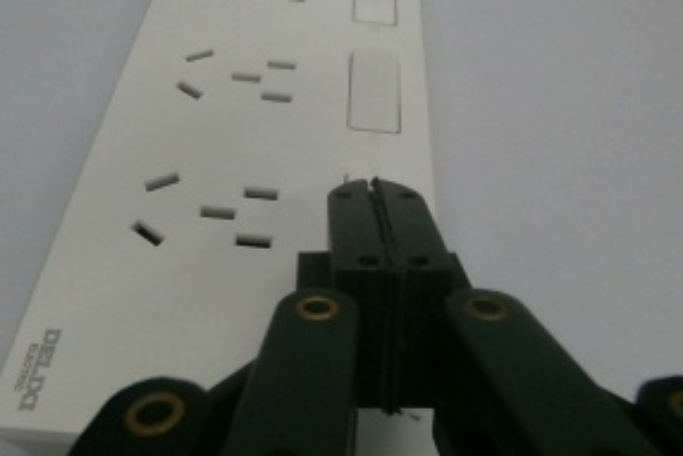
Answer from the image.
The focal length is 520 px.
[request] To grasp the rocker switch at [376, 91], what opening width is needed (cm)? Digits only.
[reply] 1.4
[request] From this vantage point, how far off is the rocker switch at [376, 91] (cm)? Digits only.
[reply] 14.5
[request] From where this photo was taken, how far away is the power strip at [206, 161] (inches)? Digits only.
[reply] 5.0
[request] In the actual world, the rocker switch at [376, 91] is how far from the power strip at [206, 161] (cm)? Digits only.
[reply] 5.1
